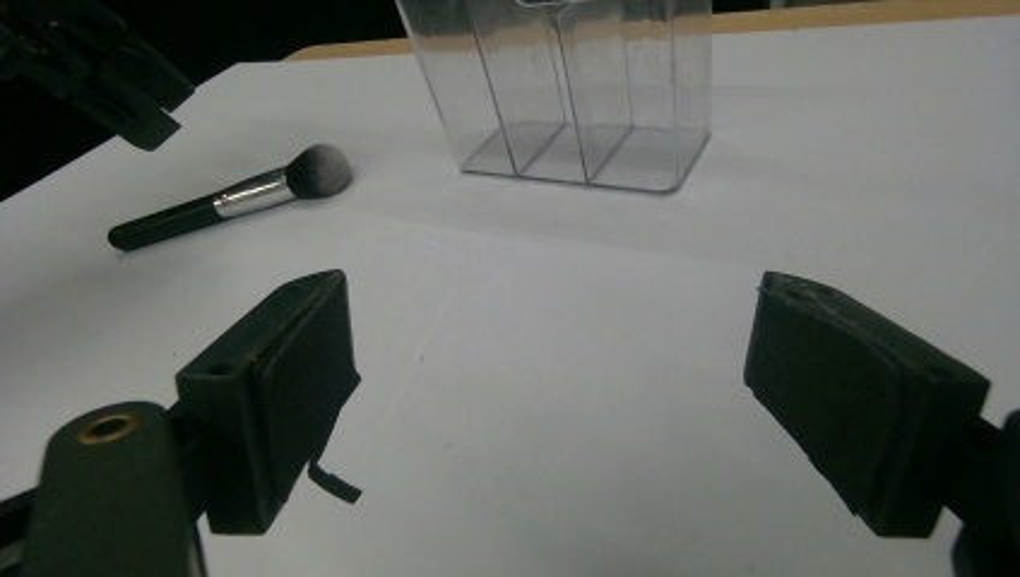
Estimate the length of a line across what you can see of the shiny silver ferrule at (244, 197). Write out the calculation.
Real size: about 4.8 cm
Edges: (215, 207), (286, 184)
Size in pixels = sqrt((286 - 215)^2 + (207 - 184)^2) = 75 px
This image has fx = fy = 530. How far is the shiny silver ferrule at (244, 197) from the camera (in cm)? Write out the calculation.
Depth = focal length * real size / size in pixels = 530 * 4.8 / 75 = 33.9 cm
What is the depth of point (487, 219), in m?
0.26
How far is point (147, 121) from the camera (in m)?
0.26
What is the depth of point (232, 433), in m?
0.07
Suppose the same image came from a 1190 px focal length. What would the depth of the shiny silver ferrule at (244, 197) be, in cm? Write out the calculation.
Depth = focal length * real size / size in pixels = 1190 * 4.8 / 75 = 76.2 cm
